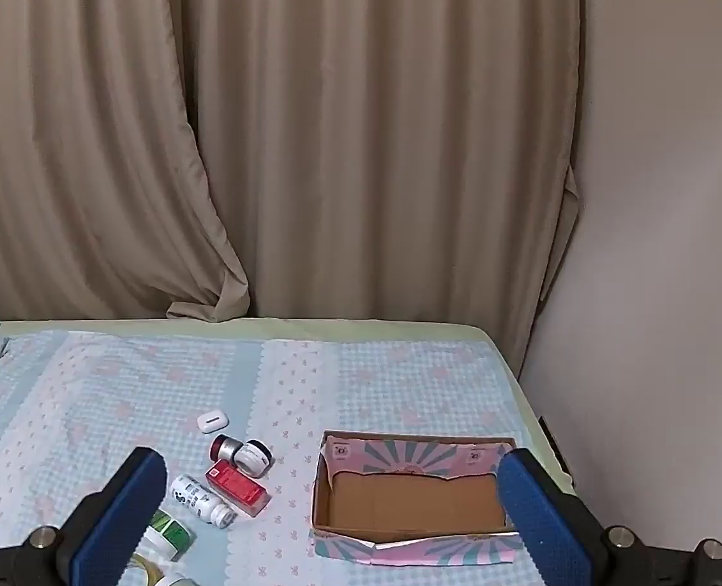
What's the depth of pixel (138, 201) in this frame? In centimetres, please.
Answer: 87.8 cm
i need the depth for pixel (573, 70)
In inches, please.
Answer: 26.9 in
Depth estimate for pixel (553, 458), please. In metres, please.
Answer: 0.655 m
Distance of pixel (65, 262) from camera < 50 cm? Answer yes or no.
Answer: no
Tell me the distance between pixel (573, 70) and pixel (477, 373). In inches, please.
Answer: 29.2 in
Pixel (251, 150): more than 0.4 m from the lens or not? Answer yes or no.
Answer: yes
